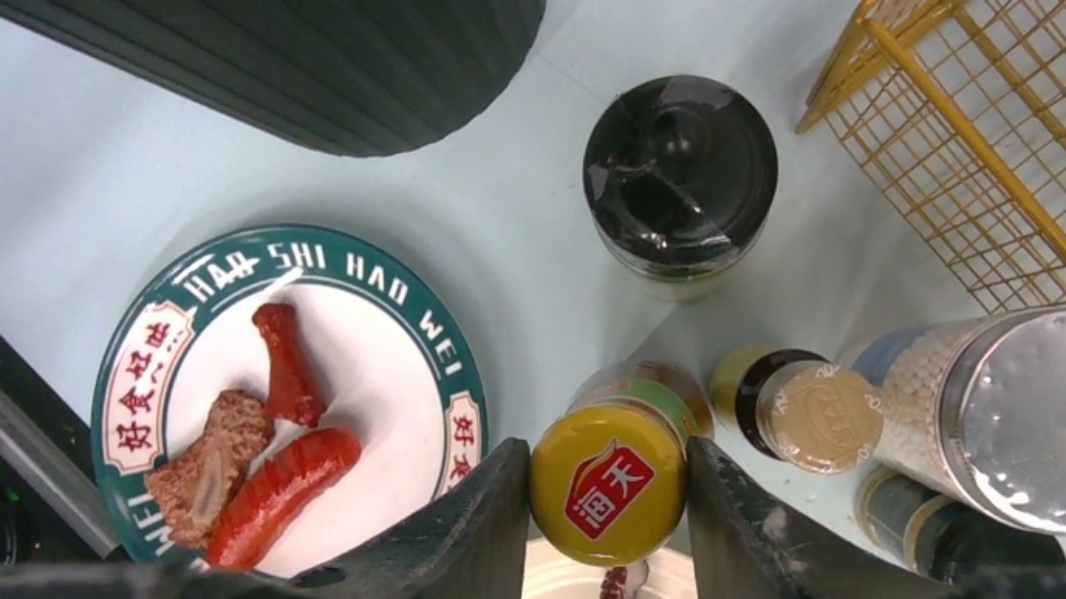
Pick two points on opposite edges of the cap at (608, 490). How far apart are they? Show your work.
Real span ≈ 3.2 cm
Edges: (608, 406), (608, 565)
Apparent span = 565 − 406 = 159 px
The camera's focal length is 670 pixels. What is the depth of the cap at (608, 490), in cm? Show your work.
Distance from the camera = focal length × real span ÷ apparent span = 670 × 3.2 ÷ 159 = 13.5 cm
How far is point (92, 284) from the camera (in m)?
0.347
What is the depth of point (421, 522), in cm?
9.5
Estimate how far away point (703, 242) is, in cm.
20.9
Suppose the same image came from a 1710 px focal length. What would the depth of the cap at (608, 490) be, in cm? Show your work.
Distance from the camera = focal length × real span ÷ apparent span = 1710 × 3.2 ÷ 159 = 34.4 cm
